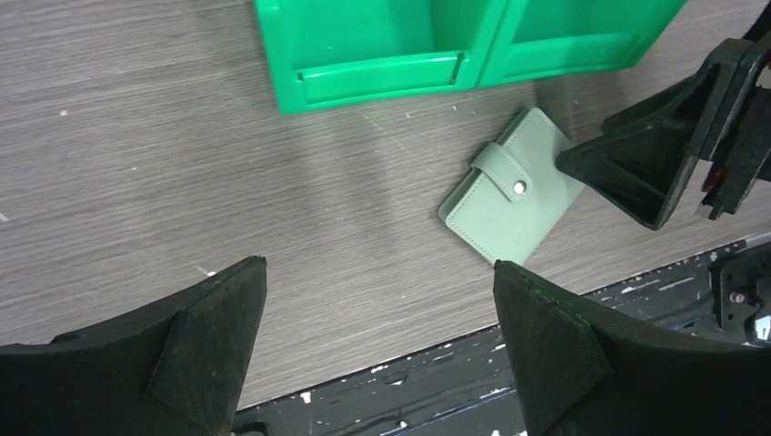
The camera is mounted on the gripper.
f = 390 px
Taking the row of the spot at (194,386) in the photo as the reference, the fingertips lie above it.
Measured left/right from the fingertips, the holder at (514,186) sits 3.6 inches to the right.
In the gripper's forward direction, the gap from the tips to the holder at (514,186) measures 4.4 inches.
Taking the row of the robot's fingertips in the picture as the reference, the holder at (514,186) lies above it.
